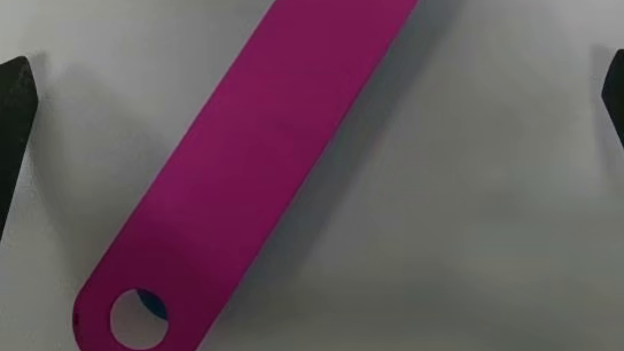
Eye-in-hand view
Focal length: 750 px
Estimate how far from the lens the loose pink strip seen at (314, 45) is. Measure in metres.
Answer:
Roughly 0.121 m from the viewpoint.
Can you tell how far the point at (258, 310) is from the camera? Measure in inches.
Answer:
It's about 5.0 in away.
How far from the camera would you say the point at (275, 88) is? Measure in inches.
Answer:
4.7 in.
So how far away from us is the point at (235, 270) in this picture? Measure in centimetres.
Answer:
Around 11.6 cm.
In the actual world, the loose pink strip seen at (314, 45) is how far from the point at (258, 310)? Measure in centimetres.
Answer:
approx 4.5 cm
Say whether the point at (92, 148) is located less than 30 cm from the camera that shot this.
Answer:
Yes
